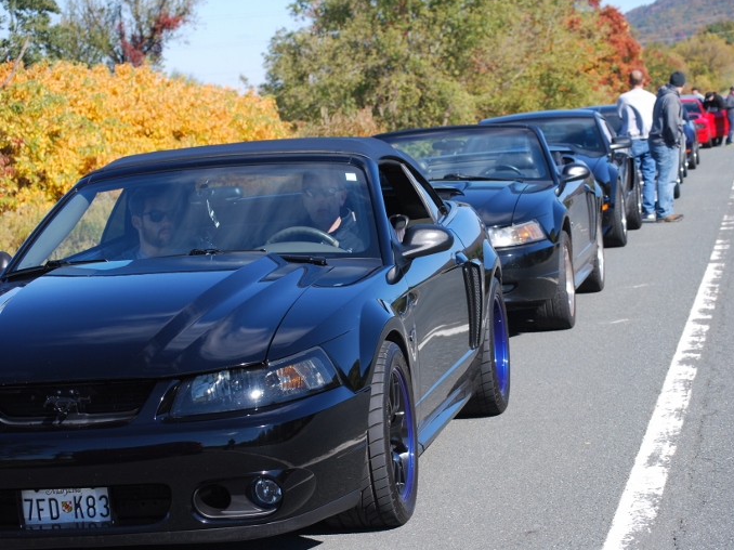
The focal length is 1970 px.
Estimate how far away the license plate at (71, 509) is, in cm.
612.0
